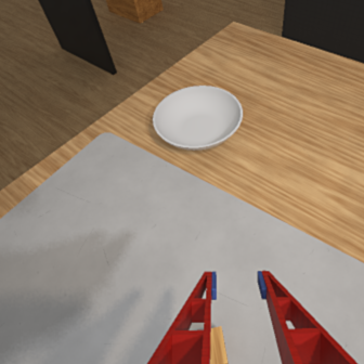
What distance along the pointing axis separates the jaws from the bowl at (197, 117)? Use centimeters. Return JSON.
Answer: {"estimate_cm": 37.5}
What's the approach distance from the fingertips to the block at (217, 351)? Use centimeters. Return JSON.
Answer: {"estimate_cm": 11.7}
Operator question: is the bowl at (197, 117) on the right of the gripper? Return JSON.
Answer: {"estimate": false}
